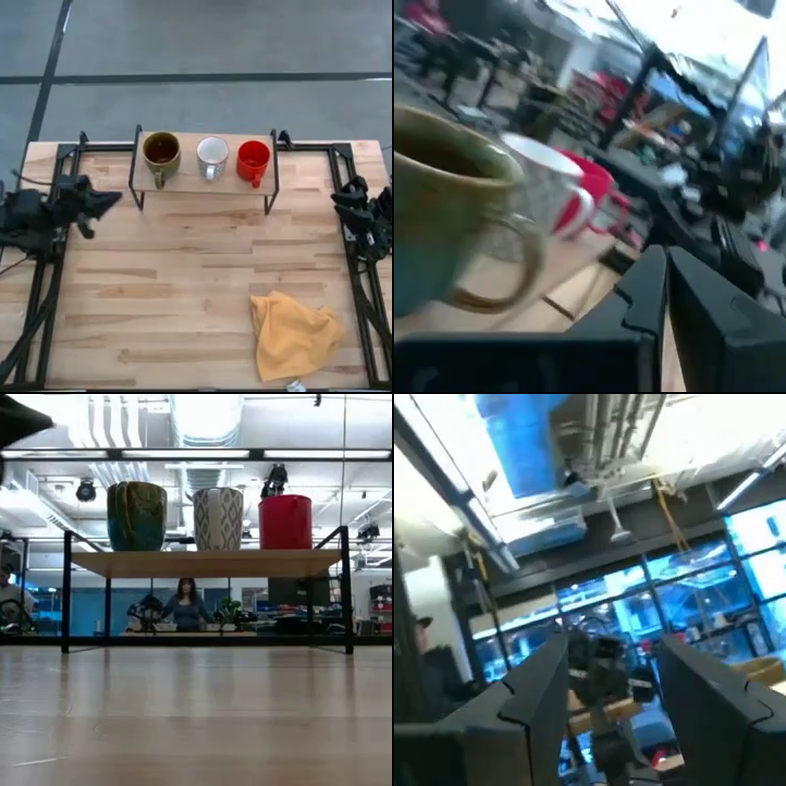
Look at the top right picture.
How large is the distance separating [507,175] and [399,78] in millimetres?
3883

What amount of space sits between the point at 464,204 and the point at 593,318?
5.91 inches

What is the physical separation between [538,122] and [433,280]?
281.0cm

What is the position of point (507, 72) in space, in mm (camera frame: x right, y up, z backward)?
(-741, 1135, -3367)

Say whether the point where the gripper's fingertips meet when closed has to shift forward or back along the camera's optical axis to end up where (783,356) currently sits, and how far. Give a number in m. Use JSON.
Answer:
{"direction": "back", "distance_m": 0.071}

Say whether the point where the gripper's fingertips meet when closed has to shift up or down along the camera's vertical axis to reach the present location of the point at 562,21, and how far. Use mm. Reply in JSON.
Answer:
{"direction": "up", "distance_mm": 1687}

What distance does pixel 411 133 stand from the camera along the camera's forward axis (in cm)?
23.9

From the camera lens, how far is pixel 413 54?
3621mm

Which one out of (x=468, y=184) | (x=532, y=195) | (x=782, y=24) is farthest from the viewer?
(x=782, y=24)

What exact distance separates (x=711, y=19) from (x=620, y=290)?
3518 mm

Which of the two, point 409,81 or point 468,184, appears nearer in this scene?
point 468,184

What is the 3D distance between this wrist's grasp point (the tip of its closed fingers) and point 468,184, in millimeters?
124

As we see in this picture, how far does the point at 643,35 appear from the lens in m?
3.25

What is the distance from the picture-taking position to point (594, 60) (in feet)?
10.99

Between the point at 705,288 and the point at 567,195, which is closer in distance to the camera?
the point at 705,288

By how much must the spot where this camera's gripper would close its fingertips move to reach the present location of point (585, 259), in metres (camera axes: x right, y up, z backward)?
(-0.029, -0.055, -0.317)

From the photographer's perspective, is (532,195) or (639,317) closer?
(639,317)

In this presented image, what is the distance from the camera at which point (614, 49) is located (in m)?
3.28

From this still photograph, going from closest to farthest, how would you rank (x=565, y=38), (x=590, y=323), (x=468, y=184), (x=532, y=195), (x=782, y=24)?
(x=590, y=323) < (x=468, y=184) < (x=532, y=195) < (x=782, y=24) < (x=565, y=38)

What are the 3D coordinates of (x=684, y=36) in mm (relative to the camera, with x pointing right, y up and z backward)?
(856, 1446, -3120)

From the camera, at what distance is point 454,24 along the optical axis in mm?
3535

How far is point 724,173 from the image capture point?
568 millimetres

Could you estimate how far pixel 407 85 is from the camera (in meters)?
3.47

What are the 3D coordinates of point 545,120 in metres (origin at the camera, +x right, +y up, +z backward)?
(-0.343, 0.608, -2.915)

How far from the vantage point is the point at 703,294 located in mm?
69

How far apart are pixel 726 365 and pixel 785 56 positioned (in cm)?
337.7

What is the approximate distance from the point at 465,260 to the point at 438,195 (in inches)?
2.19
